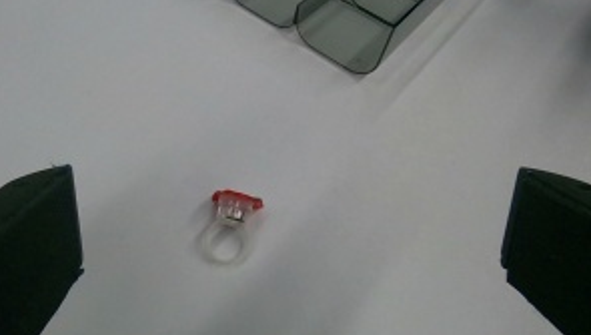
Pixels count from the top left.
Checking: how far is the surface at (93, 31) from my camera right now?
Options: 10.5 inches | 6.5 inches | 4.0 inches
10.5 inches
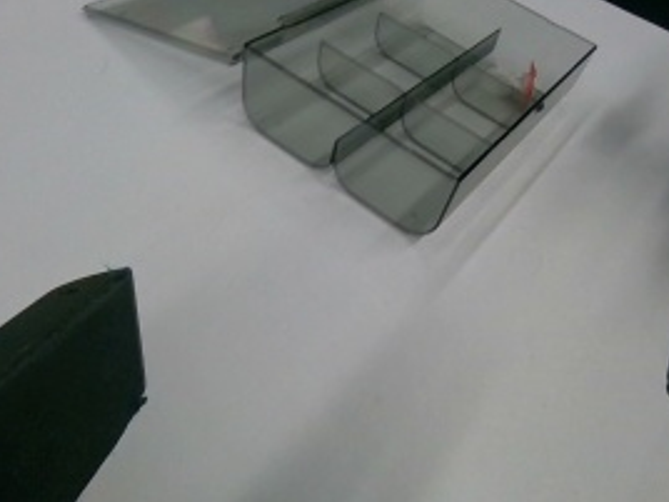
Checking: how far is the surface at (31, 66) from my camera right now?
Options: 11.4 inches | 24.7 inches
11.4 inches
